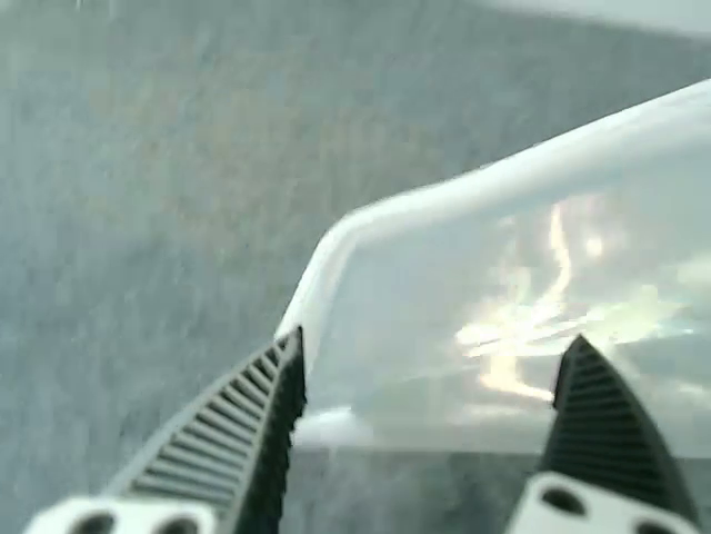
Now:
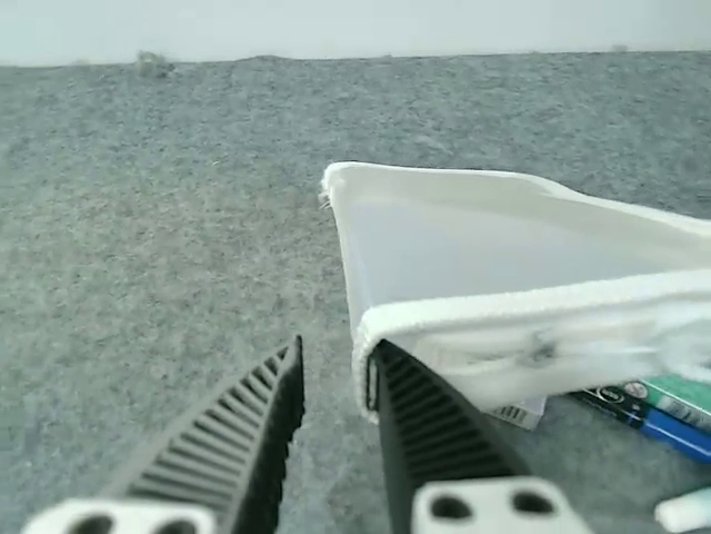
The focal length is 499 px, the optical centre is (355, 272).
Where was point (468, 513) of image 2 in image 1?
on the gripper
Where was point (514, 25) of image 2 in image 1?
out of view
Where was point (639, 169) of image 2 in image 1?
out of view
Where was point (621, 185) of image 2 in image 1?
out of view
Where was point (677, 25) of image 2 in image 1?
out of view
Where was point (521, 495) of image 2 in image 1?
on the gripper
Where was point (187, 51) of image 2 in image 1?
out of view
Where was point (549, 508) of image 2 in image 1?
on the gripper
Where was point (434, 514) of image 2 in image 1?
on the gripper
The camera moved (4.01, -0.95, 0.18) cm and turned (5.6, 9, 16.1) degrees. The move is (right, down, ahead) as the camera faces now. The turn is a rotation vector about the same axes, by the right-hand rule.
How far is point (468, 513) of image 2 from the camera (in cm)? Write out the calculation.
Same point in image 1: it moves with the camera, so can't triangulate
Depth: about 6.9 cm
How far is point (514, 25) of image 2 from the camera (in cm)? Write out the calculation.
Same point in image 1: out of view, so can't triangulate
Depth: about 47.1 cm
